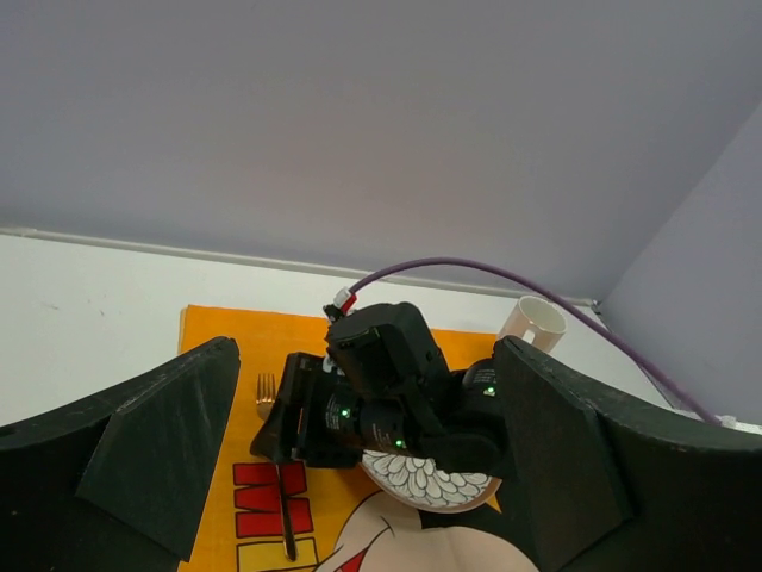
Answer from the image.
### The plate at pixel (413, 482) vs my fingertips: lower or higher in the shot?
lower

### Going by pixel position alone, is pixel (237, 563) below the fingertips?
yes

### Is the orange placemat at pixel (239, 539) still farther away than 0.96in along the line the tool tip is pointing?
no

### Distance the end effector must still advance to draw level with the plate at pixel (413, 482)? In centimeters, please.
8.3cm

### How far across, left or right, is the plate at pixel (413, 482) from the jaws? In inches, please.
right 1.5in

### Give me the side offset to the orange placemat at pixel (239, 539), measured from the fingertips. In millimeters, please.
left 127mm

